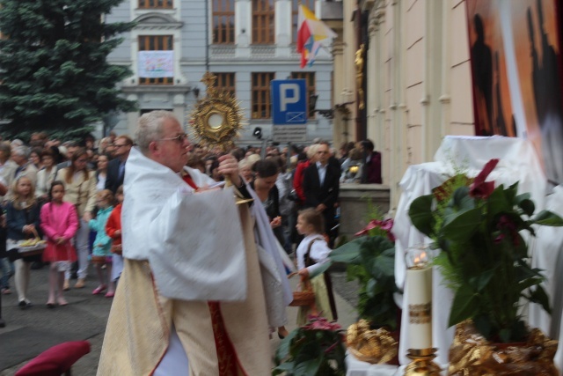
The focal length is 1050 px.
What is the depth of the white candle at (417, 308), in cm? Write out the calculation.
Edges: (419, 268), (419, 349)
Physical size ≈ 29.2 cm
Size in pixels = 349 − 268 = 81 px
Depth = focal length × physical size ÷ size in pixels = 1050 × 29.2 ÷ 81 = 378.5 cm
